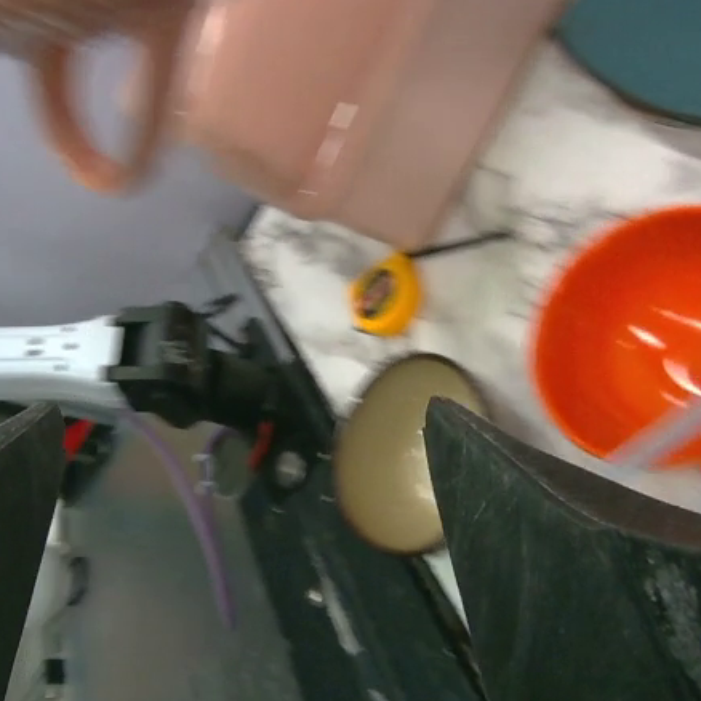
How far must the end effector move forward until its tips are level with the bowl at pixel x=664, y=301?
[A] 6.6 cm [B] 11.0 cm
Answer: [B] 11.0 cm
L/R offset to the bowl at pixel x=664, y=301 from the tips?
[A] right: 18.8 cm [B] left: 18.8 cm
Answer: [A] right: 18.8 cm
